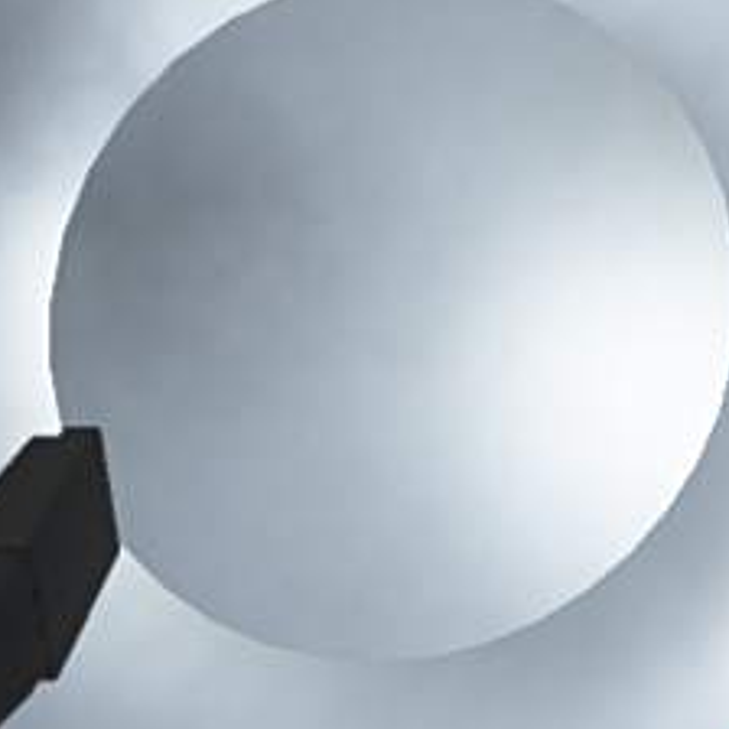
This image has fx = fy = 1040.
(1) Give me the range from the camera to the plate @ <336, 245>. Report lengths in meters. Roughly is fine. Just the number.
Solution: 0.21
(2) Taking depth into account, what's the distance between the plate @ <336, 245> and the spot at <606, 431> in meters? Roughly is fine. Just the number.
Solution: 0.08
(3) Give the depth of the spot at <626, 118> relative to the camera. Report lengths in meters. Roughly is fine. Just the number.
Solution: 0.21
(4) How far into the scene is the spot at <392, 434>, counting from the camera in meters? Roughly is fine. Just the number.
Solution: 0.22
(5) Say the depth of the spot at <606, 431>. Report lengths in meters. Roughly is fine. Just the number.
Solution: 0.23
